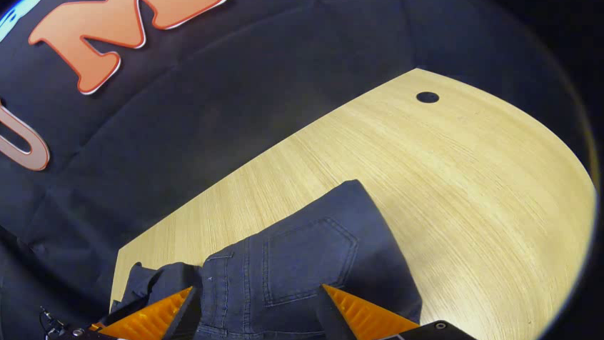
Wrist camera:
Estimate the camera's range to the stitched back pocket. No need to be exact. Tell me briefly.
Its depth is about 24 centimetres.
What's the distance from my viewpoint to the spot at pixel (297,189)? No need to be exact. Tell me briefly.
Depth: 41 centimetres.
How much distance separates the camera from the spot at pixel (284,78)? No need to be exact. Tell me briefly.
Estimated at 46 centimetres.
